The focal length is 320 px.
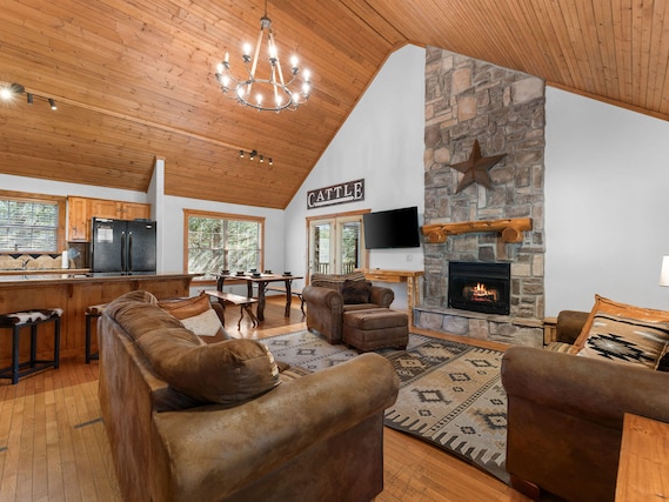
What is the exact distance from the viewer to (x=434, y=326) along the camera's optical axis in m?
4.82

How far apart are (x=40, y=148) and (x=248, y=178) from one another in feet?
11.2

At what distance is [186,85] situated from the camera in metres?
4.89

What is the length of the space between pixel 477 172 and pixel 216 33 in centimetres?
419

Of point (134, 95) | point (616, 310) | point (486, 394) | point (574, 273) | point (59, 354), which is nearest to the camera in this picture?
point (616, 310)

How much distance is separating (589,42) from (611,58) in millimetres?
281

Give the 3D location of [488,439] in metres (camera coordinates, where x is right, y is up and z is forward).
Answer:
(0.99, -1.20, 2.03)

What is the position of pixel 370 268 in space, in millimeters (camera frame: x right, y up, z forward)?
(721, -345, 6274)

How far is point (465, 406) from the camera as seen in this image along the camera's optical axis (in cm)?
245

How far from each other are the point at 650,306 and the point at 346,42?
18.1 feet

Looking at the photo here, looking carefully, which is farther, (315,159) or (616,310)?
(315,159)

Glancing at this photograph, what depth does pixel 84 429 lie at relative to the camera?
214 cm

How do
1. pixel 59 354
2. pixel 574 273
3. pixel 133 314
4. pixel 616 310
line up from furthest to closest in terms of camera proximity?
pixel 574 273 → pixel 59 354 → pixel 616 310 → pixel 133 314

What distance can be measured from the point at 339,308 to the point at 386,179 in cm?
318

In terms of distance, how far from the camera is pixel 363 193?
646cm

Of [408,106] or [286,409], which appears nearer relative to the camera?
[286,409]

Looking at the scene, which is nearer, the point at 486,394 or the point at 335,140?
the point at 486,394

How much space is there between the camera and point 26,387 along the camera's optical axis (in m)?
2.78

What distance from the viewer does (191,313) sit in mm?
2405

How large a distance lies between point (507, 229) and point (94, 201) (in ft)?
22.9

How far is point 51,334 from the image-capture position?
338 cm

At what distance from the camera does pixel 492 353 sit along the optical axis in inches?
148

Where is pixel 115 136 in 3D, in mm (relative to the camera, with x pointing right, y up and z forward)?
(-3576, 1868, 5215)
